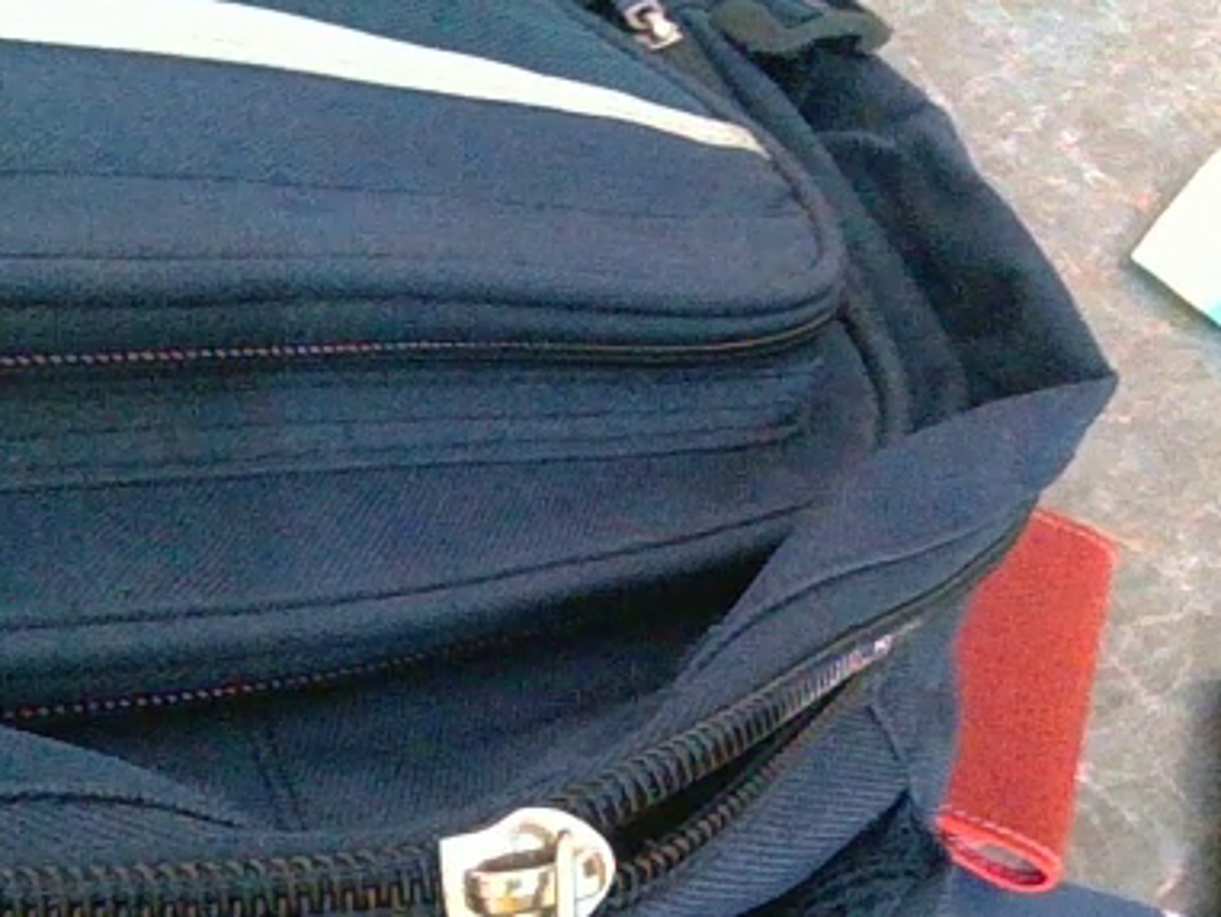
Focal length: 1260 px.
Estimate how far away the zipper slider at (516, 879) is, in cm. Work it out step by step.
Actual span ≈ 1.3 cm
Endpoints: (439, 863), (602, 897)
Span in the image = sqrt((602 - 439)^2 + (897 - 863)^2) = 167 px
Distance from the camera = focal length * actual span / span in the image = 1260 * 1.3 / 167 = 9.8 cm
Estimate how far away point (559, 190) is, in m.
0.19
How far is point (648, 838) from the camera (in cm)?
11.3
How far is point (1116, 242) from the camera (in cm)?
42.0
